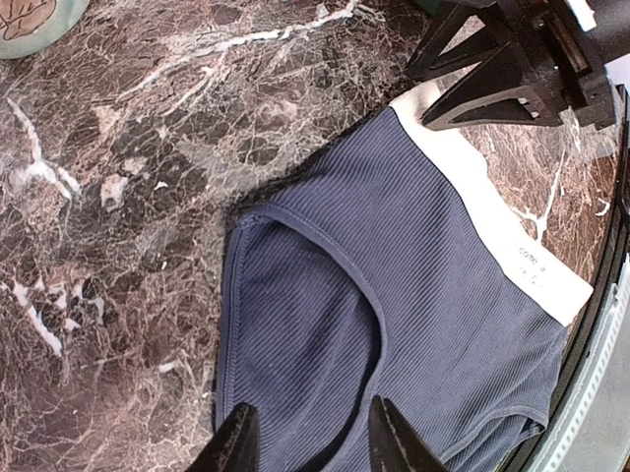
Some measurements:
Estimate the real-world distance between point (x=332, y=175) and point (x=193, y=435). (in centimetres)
14.1 centimetres
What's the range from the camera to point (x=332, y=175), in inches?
6.2 inches
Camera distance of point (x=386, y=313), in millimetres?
163 millimetres
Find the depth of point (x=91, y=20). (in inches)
5.1 inches
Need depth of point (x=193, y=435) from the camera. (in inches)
5.3 inches
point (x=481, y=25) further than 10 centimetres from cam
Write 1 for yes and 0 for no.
1
